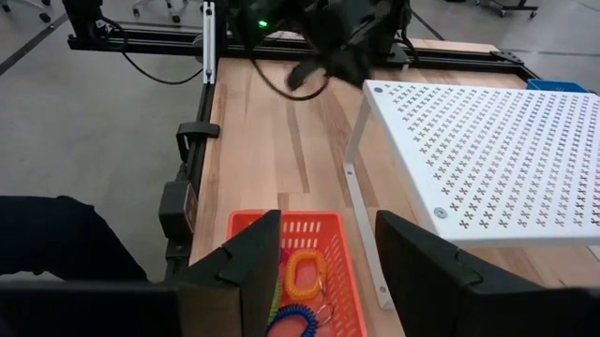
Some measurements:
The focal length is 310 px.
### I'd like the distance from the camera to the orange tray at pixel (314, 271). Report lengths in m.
0.316 m.

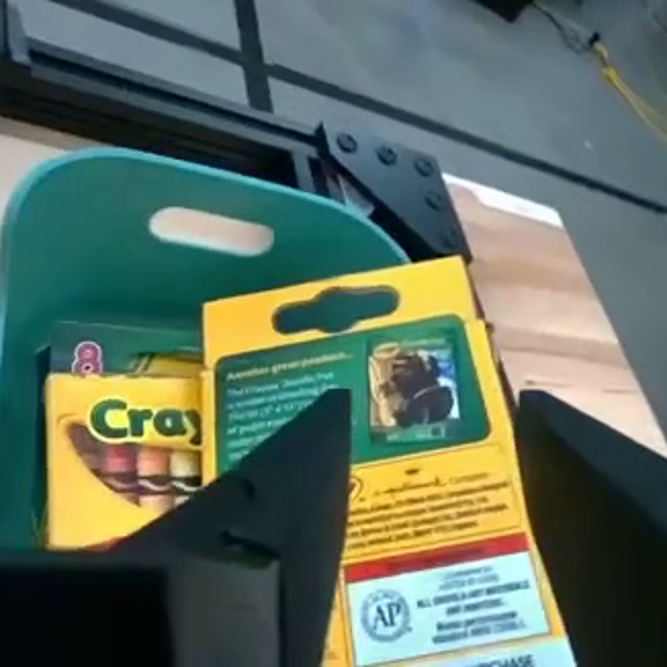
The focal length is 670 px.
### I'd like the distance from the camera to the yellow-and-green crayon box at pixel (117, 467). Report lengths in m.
0.140 m.

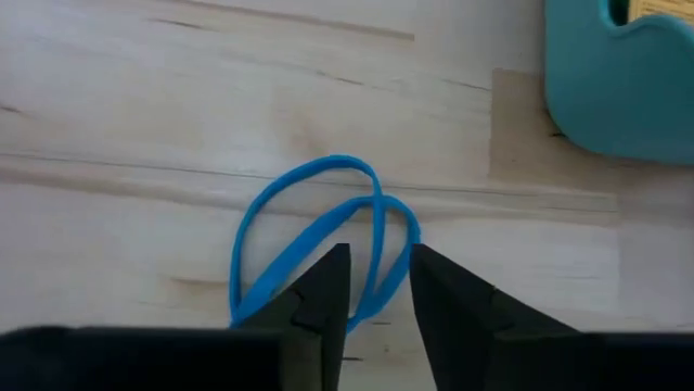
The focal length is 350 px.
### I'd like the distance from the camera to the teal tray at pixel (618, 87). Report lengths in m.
0.098 m.

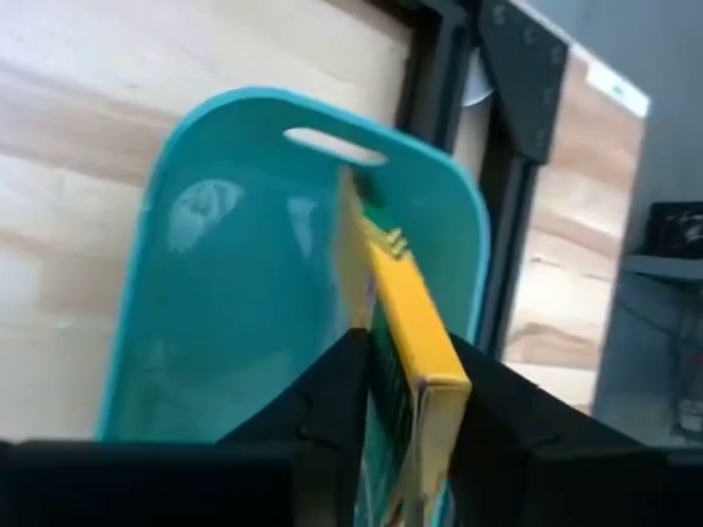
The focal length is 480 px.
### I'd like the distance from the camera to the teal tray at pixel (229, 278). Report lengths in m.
0.170 m.

